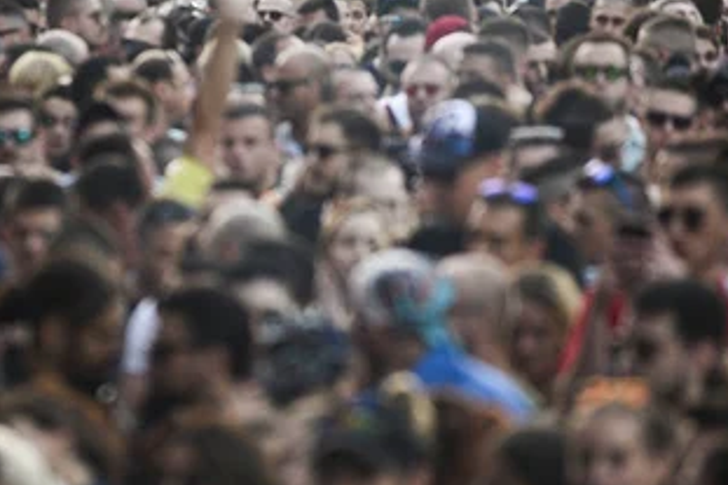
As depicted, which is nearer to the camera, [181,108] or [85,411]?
[85,411]

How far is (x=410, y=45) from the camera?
13.2 metres

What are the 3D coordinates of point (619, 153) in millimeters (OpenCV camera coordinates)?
(1015, -354, 10328)

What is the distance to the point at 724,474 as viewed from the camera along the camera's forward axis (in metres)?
5.92

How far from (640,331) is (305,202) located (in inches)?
114

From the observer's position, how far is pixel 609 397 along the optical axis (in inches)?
255

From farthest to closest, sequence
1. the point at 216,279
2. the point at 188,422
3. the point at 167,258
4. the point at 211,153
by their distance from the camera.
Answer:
the point at 211,153, the point at 167,258, the point at 216,279, the point at 188,422

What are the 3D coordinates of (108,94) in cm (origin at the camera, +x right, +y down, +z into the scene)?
(-104, -60, 1058)

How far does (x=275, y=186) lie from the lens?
1034 centimetres

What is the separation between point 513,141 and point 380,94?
389 centimetres

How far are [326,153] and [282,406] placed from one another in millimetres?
2816

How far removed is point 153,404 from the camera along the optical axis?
6720 millimetres

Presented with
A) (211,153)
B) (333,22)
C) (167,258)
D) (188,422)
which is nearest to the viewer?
(188,422)

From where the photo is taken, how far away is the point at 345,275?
26.6 ft

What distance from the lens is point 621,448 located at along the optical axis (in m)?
5.94

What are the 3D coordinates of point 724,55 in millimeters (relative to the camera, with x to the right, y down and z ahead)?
(1979, -1028, 14256)

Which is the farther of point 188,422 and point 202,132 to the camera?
point 202,132

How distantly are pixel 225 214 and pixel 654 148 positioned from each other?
3.10 metres

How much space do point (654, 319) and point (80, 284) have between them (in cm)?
160

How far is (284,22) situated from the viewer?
15452 mm

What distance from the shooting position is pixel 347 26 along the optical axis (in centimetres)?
1560

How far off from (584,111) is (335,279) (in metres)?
2.46

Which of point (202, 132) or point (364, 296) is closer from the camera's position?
point (364, 296)
